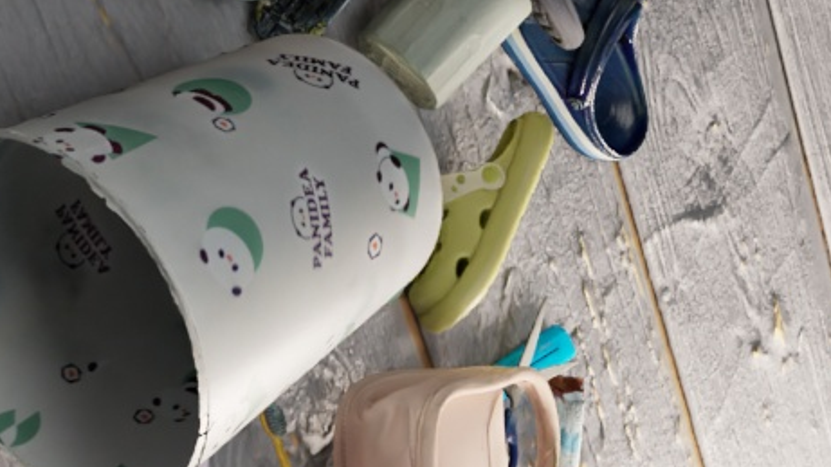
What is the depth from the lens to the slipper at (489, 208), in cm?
125.1
